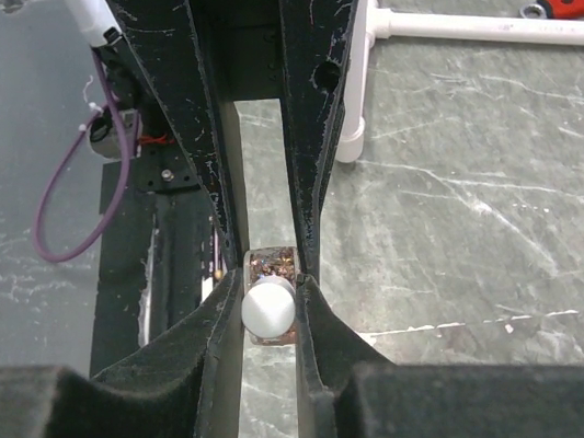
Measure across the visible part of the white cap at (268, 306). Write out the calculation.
True size ≈ 1.7 cm
Edges: (268, 276), (268, 338)
Size in pixels = 338 − 276 = 62 px
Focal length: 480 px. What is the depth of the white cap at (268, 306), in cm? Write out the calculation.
Depth = focal length × true size ÷ size in pixels = 480 × 1.7 ÷ 62 = 13.2 cm
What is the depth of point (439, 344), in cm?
41.8
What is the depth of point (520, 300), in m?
0.426
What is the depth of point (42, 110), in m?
0.593
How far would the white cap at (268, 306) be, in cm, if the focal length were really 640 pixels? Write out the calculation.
Depth = focal length × true size ÷ size in pixels = 640 × 1.7 ÷ 62 = 17.5 cm
